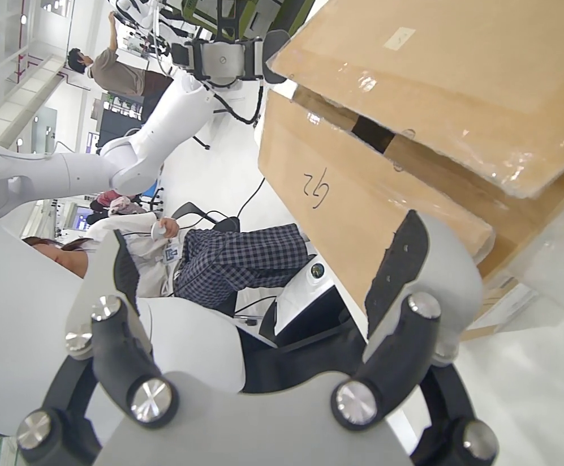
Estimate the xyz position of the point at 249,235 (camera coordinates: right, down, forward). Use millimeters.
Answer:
(-118, 11, 949)

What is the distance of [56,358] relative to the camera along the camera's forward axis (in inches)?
12.45

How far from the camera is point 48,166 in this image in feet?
1.483

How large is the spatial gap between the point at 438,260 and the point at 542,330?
268 millimetres

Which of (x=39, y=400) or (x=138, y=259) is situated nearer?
(x=39, y=400)

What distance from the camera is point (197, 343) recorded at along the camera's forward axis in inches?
17.97

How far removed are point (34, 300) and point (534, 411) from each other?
556 mm

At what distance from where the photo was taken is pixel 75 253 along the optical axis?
921mm

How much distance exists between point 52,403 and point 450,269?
0.378 ft

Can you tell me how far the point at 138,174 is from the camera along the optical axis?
57.0 centimetres

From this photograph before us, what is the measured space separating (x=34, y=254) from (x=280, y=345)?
776 millimetres

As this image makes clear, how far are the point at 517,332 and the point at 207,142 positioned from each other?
3.117 meters

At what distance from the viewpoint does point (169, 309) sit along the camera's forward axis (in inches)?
18.60

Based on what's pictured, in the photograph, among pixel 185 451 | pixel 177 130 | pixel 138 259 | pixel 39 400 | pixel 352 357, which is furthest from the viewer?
pixel 138 259

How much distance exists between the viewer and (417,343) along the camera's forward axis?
0.229 ft

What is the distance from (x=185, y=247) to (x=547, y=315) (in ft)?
3.555

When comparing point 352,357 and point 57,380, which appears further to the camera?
point 352,357

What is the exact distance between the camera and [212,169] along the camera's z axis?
273.4 centimetres

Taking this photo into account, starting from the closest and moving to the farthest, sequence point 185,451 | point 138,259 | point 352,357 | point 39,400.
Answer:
point 185,451 → point 39,400 → point 352,357 → point 138,259

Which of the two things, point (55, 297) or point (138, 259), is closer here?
point (55, 297)

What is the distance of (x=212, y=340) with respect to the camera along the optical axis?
0.486 meters

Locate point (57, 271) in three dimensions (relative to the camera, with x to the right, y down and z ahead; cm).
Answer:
(-33.4, 5.9, 37.8)

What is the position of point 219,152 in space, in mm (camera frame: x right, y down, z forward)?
(-650, -818, 2674)
